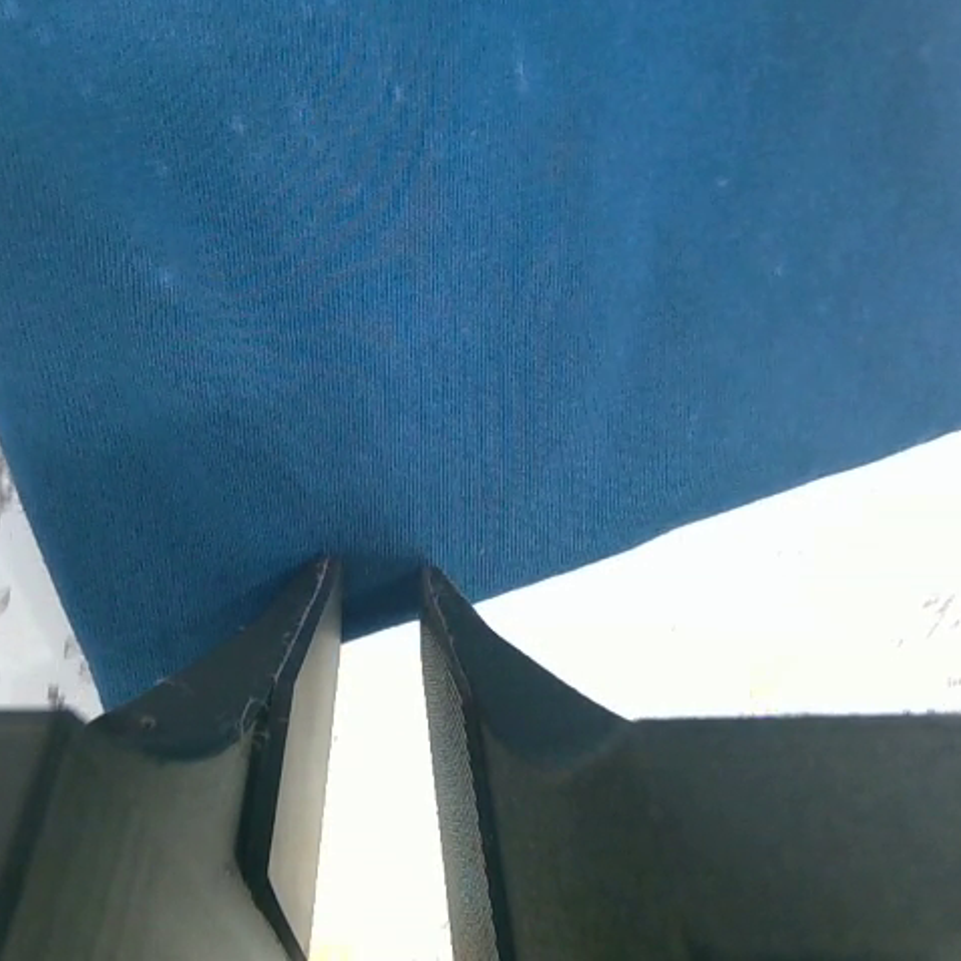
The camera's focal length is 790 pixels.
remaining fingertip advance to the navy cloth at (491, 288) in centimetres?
3.9 centimetres or so.
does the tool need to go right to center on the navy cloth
Yep
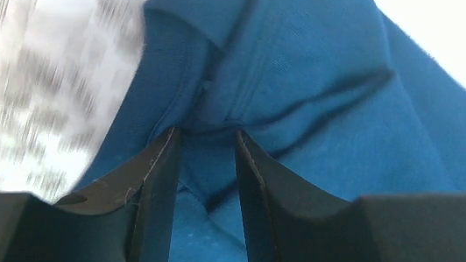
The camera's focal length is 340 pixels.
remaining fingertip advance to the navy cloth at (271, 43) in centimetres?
2.4 centimetres or so.
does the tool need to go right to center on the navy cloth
Yep
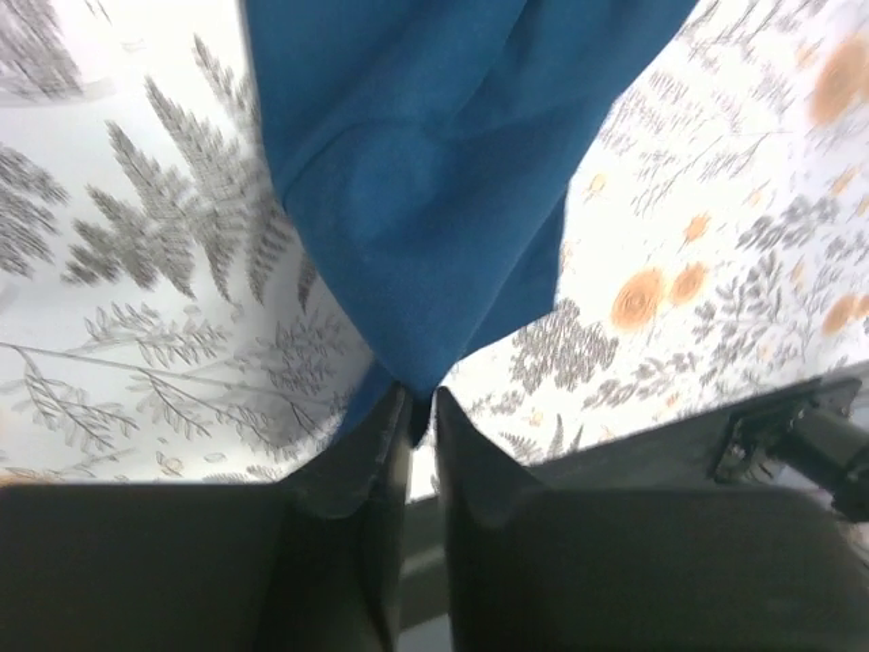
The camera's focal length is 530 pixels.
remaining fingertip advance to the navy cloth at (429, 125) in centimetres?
8.8 centimetres or so.
